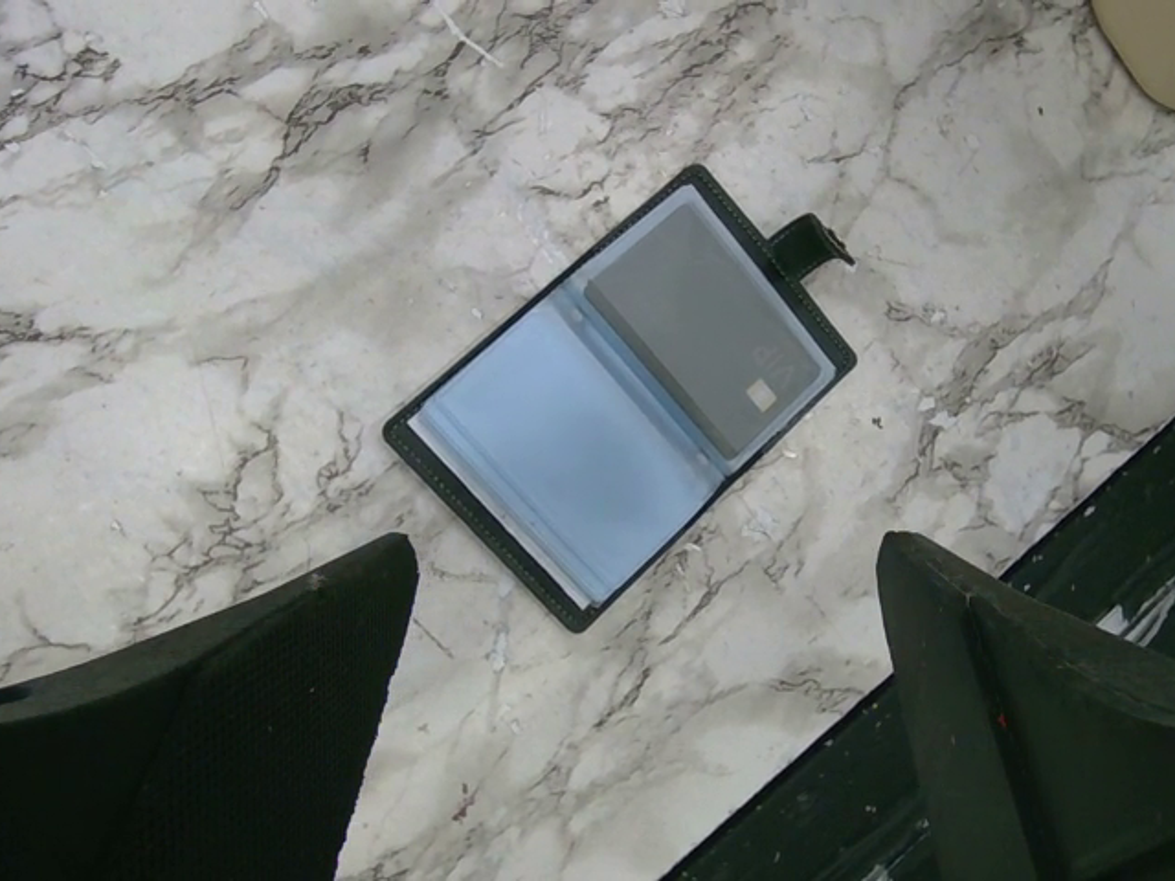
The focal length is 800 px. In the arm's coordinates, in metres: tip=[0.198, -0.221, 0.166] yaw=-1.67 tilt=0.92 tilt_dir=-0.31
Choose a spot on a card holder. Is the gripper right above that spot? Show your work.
Card holder: at (588, 430)
Going straight down, the gripper lands at: (555, 507)
Gap right in the image ≈ 0.012 m
Gap up in the image ≈ 0.027 m
Image right, in the arm's axes = (cos(yaw), sin(yaw)) = (cos(-1.67), sin(-1.67)) = (-0.099, -0.995)
Image up, in the arm's axes = (-sin(yaw), cos(yaw)) = (0.995, -0.099)
Move = gap right × image right + gap up × image up = 0.012 × (-0.099, -0.995) + 0.027 × (0.995, -0.099) = (0.026, -0.015) m
New position = tip + move = (0.198, -0.221) + (0.026, -0.015) = (0.224, -0.236) m
Length of the move = √(0.026² + (-0.015)²) = 0.030 m
Lined up (within 0.02 m)? 0.030 ≥ 0.02, so no
